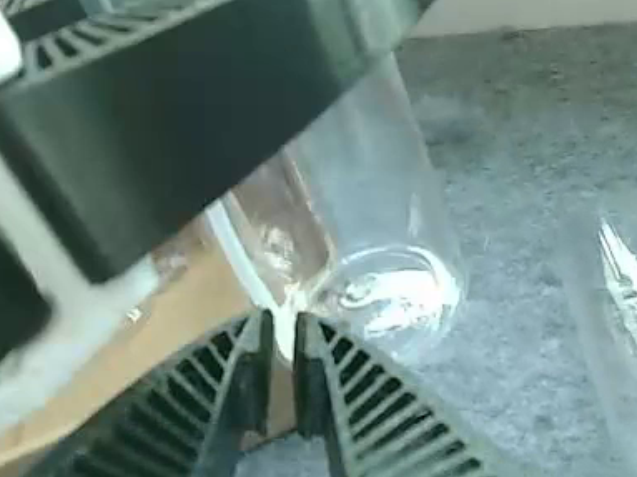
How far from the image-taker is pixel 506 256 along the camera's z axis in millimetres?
302

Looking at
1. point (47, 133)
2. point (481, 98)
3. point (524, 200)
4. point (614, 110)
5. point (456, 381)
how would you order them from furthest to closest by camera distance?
point (481, 98), point (614, 110), point (524, 200), point (456, 381), point (47, 133)

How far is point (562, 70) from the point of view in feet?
1.320

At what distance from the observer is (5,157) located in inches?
3.01

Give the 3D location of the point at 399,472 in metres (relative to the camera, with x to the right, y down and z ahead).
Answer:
(0.010, 0.028, 0.090)

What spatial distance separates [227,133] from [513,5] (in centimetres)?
41.8

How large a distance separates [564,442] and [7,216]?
0.194 metres

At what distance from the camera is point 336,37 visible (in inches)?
3.45

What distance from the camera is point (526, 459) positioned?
230mm

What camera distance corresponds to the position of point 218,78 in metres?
0.081

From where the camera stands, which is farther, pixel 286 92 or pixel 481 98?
pixel 481 98

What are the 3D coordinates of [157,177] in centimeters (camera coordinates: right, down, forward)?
(-1.7, -0.7, 8.1)

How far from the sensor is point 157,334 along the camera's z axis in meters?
0.340

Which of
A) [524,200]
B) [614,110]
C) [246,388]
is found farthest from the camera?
[614,110]

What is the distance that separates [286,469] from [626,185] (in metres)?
0.179

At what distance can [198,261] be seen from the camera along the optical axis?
0.373 m

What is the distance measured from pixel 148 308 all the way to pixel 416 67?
0.746ft

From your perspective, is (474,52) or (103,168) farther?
(474,52)

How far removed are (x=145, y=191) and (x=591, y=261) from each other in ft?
0.778

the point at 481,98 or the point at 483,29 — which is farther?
the point at 483,29

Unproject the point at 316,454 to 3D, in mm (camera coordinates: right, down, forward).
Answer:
(0, 72, 258)

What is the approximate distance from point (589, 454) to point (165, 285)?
8.49 inches

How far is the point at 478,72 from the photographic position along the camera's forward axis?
0.433m
